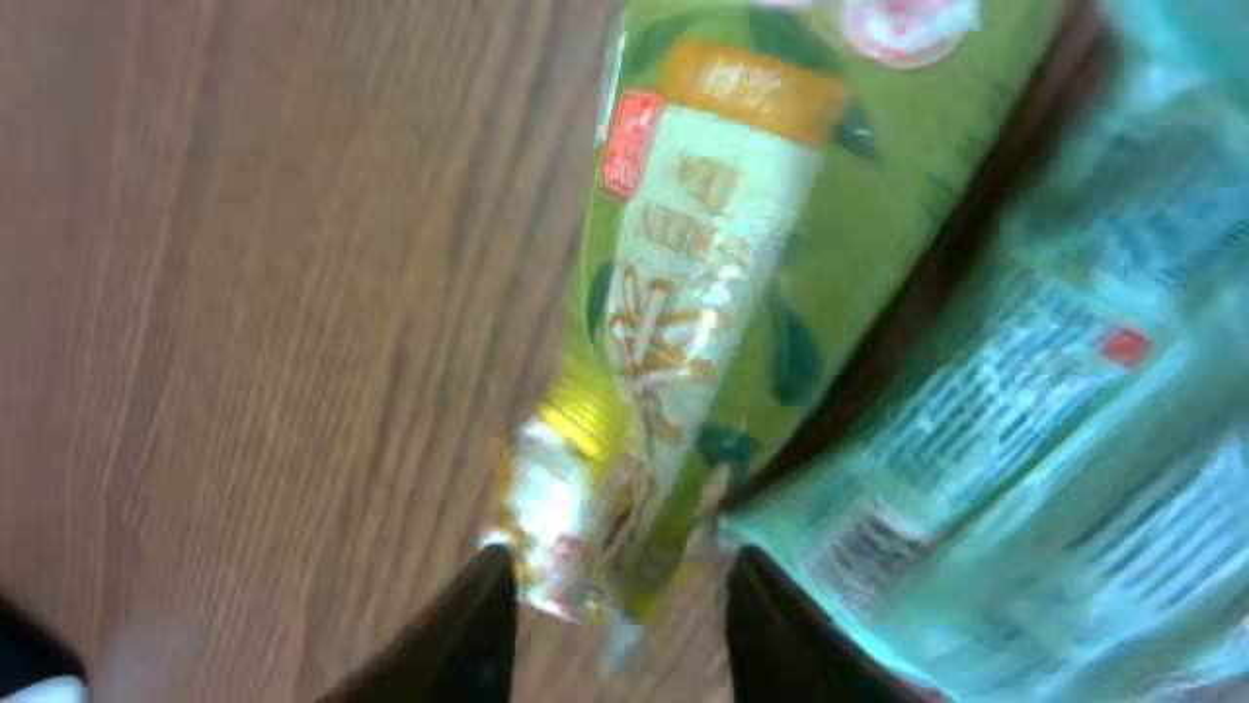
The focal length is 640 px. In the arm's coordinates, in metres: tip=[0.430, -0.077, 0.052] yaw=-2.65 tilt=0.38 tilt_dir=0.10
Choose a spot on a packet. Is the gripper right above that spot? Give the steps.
Packet: at (801, 127)
Spot straight below the gripper: (707, 430)
Error right in the picture ≈ 0.018 m
Error up in the picture ≈ 0.065 m
Picture right, in the arm's axes = (cos(yaw), sin(yaw)) = (cos(-2.65), sin(-2.65)) = (-0.882, -0.472)
Picture up, in the arm's axes = (-sin(yaw), cos(yaw)) = (0.472, -0.882)
Move = error right * picture right + error up * picture up = 0.018 * (-0.882, -0.472) + 0.065 * (0.472, -0.882) = (0.015, -0.066) m
Goal = tip + move = (0.430, -0.077) + (0.015, -0.066) = (0.445, -0.143) m
Length of the move = sqrt(0.015^2 + (-0.066)^2) = 0.068 m
Lined up (within 0.02 m)? 0.068 >= 0.02, so no
